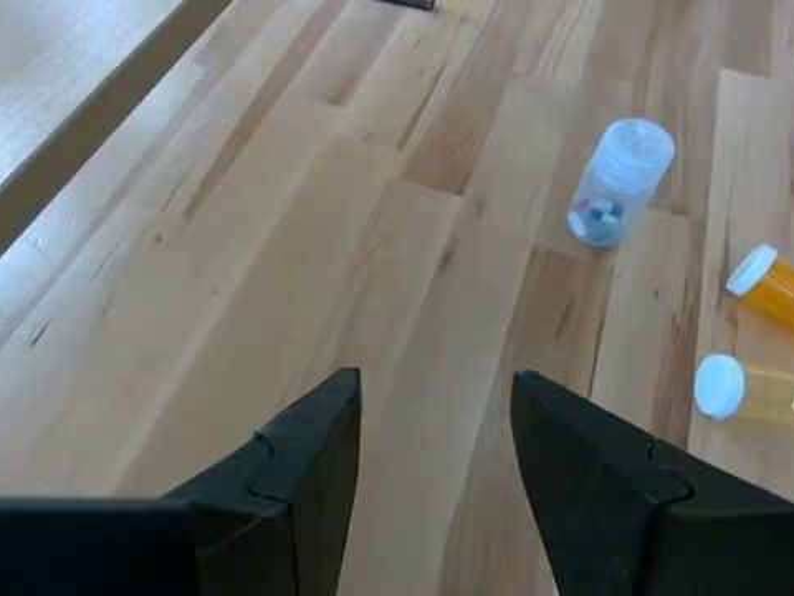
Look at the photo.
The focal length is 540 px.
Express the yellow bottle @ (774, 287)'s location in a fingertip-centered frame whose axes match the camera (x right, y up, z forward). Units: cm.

(17.0, 2.6, 14.3)

